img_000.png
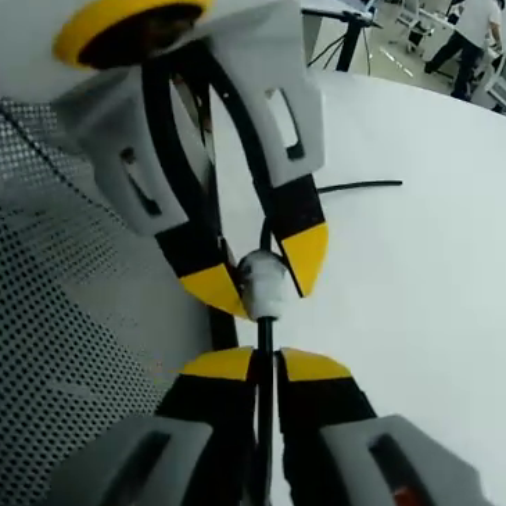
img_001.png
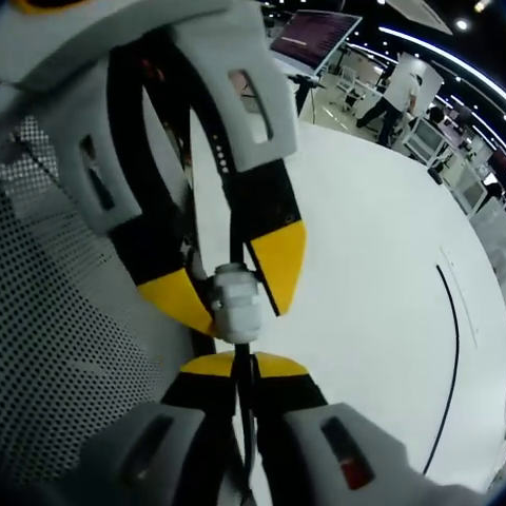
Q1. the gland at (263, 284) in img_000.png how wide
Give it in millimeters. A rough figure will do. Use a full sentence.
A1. From the image, the width of the gland at (263, 284) in img_000.png is estimated at 20 mm.

